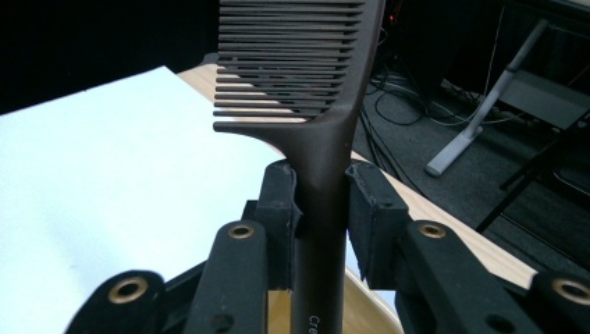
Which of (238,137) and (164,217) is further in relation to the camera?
(238,137)

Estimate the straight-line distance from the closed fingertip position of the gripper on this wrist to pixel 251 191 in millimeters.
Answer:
223

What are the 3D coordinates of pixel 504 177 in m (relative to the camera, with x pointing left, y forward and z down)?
(-0.933, 1.335, 0.049)

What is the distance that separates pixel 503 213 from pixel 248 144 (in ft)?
3.948

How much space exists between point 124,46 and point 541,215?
5.173 ft

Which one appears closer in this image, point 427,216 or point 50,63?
point 427,216

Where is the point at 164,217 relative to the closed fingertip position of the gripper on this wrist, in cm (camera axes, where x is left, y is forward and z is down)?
(13.5, 18.1, 4.4)

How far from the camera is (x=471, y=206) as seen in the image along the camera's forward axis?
3.938ft

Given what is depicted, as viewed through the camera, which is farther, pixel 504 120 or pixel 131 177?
pixel 504 120

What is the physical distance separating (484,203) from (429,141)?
382 mm

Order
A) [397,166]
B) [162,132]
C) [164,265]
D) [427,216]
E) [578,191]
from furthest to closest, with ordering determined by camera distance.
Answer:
[397,166], [578,191], [162,132], [427,216], [164,265]

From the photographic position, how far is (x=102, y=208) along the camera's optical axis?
0.963 feet

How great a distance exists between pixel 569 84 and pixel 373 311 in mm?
1515

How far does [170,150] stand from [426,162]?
123.9cm

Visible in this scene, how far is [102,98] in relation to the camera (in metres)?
0.408

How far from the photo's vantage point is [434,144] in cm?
144.9

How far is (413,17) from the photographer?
4.847ft

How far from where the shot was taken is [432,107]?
5.432ft

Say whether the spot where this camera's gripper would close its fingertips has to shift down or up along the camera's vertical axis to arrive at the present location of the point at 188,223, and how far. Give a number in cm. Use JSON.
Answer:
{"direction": "down", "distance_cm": 4.9}

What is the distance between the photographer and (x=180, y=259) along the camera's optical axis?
26.6cm

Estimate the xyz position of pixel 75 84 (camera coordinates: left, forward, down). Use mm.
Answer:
(547, 750, -205)

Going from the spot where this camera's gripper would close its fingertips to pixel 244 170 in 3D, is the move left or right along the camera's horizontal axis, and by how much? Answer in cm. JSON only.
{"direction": "left", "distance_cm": 6.7}

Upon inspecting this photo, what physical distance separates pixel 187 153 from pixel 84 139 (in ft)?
0.401

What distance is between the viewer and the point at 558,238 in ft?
3.694

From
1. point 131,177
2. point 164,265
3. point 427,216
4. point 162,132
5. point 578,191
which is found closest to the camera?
point 164,265

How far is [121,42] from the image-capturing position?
0.788 meters

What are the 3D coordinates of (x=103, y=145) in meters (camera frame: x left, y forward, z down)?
(0.222, 0.350, -0.024)
